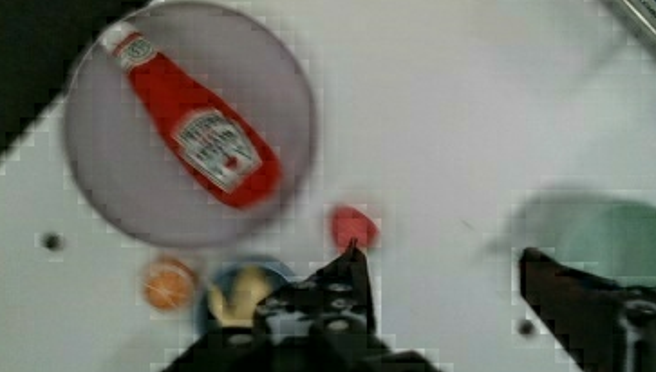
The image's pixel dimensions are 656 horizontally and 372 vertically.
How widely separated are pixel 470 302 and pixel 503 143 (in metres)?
0.16

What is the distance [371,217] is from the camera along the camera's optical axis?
554 millimetres

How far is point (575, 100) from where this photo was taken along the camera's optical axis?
546 millimetres

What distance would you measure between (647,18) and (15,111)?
112.3 centimetres

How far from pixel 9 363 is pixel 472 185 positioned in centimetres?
48.5

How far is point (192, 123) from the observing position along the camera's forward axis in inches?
20.09

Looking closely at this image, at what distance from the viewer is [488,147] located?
551mm

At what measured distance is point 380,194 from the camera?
55.4 centimetres

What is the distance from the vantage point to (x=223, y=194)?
521 mm

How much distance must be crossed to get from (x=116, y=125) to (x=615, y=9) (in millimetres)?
504

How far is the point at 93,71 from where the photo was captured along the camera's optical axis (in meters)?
0.54

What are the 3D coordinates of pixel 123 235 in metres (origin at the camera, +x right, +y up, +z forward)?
(-0.198, -0.048, 0.549)

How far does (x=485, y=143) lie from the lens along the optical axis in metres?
0.55

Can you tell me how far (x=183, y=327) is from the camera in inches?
21.73

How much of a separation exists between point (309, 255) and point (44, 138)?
0.28 meters

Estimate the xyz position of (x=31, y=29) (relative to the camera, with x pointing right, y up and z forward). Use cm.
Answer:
(-59.4, 31.4, 112.5)

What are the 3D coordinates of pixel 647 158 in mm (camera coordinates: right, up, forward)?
(317, 28, 549)

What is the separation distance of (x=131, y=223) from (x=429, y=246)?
29.4 cm
